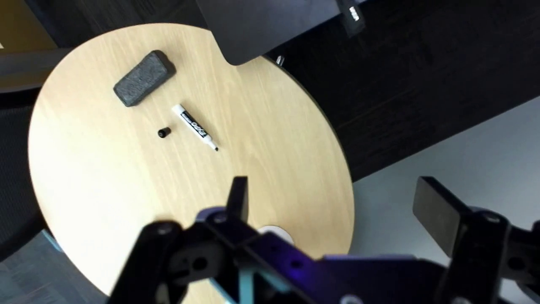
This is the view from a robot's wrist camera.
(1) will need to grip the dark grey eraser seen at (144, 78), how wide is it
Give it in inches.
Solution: approximately 2.2 in
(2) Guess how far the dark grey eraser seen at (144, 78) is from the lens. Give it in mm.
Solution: approximately 588 mm
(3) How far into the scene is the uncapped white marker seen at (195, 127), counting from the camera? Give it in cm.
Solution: approximately 61.2 cm
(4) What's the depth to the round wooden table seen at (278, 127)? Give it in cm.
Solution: approximately 59.2 cm
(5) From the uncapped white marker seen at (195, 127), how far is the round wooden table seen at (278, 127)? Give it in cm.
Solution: approximately 16.5 cm
